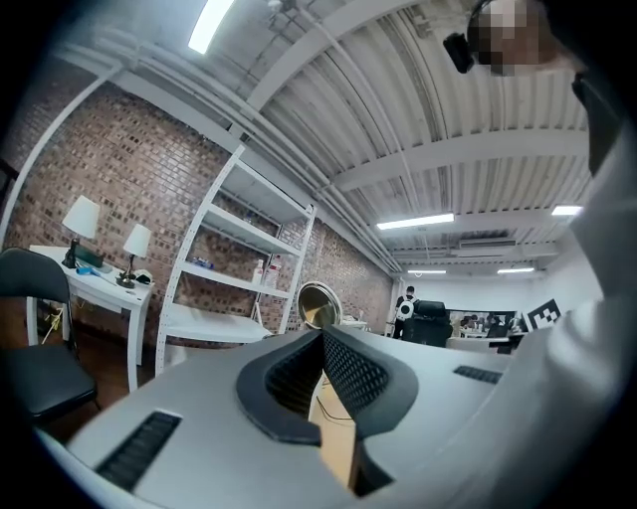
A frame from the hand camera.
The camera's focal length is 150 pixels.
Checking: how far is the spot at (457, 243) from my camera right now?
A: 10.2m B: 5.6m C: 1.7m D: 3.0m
D
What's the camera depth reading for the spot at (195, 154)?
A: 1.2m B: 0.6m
A
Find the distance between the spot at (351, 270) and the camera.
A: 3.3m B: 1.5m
A
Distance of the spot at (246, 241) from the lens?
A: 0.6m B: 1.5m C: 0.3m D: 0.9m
B
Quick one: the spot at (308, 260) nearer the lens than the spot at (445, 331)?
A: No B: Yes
A
